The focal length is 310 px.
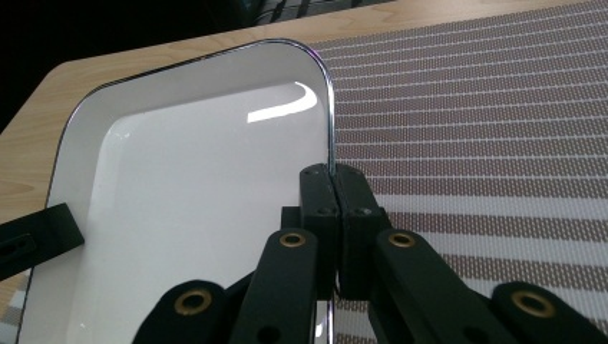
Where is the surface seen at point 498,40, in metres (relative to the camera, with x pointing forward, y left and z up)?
(0.221, -0.139, 0.094)

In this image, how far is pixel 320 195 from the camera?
0.275ft

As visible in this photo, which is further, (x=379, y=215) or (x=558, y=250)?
(x=558, y=250)

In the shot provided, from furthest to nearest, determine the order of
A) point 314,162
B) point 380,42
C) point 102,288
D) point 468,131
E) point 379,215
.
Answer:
point 380,42
point 468,131
point 102,288
point 314,162
point 379,215

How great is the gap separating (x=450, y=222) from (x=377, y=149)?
0.06 metres

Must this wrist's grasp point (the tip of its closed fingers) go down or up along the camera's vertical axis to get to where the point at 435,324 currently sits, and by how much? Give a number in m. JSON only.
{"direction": "down", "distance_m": 0.017}

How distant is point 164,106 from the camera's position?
17.9cm

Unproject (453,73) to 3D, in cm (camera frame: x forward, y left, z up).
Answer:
(21.8, -10.6, 6.9)

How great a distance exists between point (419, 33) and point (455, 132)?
0.333ft

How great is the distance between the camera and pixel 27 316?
13.1cm

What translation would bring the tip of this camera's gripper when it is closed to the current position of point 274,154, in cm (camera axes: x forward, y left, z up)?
(2.8, 2.2, 1.4)

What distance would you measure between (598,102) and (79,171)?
0.947 feet

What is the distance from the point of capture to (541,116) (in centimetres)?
18.3

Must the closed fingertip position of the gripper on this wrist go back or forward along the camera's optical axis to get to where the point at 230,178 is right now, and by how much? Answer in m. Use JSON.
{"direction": "forward", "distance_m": 0.034}

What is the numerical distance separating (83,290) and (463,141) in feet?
0.74

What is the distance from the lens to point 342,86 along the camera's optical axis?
0.803 feet

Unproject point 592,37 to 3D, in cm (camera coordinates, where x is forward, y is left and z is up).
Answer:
(19.9, -18.5, 8.6)

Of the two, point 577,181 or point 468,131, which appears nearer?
point 577,181

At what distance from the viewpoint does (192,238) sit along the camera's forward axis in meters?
0.14

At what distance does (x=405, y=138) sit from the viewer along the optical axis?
204 millimetres

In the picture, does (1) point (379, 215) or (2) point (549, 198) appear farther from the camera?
(2) point (549, 198)

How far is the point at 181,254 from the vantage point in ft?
0.46

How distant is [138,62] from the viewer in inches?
14.39

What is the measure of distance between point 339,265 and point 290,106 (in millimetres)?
91

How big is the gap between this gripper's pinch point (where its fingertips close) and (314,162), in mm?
20

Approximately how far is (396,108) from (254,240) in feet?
0.48

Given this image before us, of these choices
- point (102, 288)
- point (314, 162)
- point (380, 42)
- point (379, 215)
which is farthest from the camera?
point (380, 42)
